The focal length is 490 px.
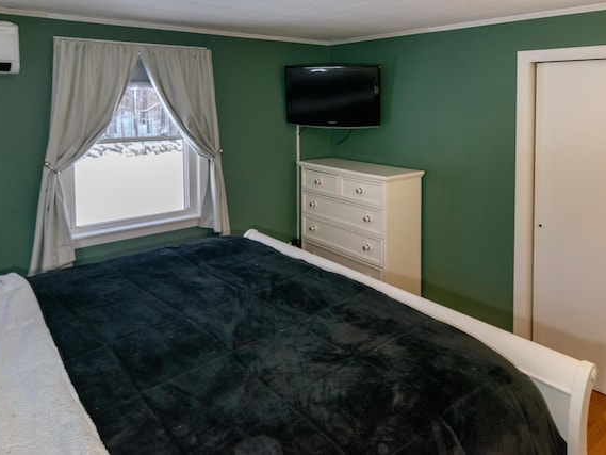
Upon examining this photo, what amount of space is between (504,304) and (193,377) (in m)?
2.46

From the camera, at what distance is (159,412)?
1448 mm

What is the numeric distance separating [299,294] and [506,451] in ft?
3.64

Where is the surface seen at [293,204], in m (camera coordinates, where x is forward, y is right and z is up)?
(4.35, -0.09, 0.21)

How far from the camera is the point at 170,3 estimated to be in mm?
2629

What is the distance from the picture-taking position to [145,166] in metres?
3.57

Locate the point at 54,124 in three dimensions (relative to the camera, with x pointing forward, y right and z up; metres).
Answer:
(2.98, -1.52, 0.63)

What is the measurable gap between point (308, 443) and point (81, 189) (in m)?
2.63

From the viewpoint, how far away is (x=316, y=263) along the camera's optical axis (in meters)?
2.81

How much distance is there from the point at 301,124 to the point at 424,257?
1464 mm

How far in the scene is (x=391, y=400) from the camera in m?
1.51

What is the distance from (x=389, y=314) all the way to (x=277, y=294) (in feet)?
1.80

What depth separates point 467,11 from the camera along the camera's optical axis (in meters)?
2.87

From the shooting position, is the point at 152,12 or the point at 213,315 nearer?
the point at 213,315

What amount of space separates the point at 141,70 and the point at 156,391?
8.28 feet

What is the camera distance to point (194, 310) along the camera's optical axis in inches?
85.6

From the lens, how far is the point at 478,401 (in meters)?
1.53

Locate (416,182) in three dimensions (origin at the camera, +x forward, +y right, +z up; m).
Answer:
(3.71, 0.86, 0.34)

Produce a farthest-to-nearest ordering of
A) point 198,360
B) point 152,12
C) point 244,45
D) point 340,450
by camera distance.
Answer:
point 244,45 → point 152,12 → point 198,360 → point 340,450

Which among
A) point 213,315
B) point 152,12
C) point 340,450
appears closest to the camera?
point 340,450

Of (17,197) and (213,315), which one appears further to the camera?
(17,197)

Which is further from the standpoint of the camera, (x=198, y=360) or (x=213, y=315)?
(x=213, y=315)

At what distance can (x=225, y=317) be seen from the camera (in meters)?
2.10
